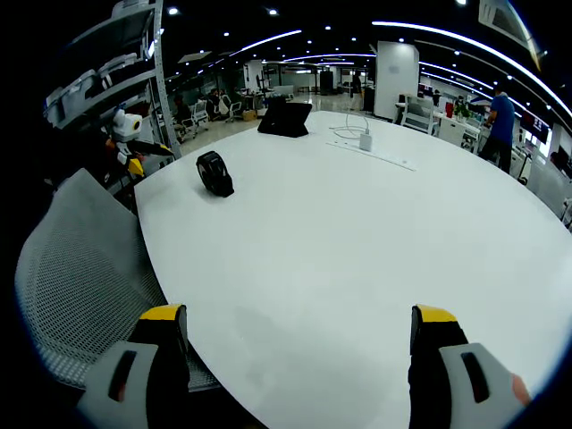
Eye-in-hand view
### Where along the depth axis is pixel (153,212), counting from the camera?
Around 37.0 centimetres

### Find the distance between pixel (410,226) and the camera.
Around 28.4 centimetres

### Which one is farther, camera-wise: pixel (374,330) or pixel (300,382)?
Pixel (374,330)

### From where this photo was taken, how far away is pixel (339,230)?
Around 29.1 centimetres

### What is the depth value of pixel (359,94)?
Around 467.2 centimetres

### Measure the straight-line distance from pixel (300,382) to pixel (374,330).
Around 9.6 centimetres

